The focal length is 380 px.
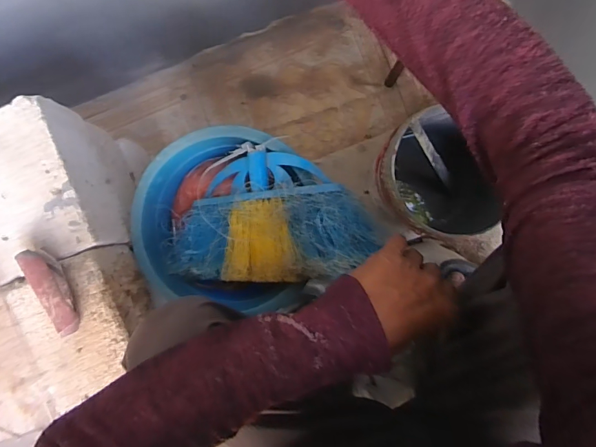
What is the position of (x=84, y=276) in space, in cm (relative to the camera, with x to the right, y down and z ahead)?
(-24.9, 6.2, 43.2)

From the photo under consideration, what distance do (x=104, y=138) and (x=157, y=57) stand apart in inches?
11.23

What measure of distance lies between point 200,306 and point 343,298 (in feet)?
0.476

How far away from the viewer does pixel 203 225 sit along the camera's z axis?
1.682 ft

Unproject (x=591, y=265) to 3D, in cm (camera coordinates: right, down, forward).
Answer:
(15.6, 2.3, 21.4)

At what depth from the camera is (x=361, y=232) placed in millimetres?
427

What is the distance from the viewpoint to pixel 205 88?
832 millimetres

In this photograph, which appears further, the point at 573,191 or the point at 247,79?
the point at 247,79

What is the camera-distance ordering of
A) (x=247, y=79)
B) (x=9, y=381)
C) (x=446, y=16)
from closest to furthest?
(x=446, y=16) → (x=9, y=381) → (x=247, y=79)

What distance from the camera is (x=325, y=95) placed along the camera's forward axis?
0.836 metres

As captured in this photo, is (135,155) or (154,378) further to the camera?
(135,155)

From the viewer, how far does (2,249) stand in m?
0.438

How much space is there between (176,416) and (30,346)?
28.2cm

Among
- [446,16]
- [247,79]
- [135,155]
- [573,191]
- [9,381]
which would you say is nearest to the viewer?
[573,191]

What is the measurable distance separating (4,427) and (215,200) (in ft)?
1.204

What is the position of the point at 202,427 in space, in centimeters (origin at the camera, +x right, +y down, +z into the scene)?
(-6.9, 14.6, 27.0)

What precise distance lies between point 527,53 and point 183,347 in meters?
0.325

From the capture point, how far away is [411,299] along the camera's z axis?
300 mm

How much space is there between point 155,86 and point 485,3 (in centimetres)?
75.4

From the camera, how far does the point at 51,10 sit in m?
0.549

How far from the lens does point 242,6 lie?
71.2cm

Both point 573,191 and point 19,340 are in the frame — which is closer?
point 573,191

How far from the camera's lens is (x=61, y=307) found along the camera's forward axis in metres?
0.408
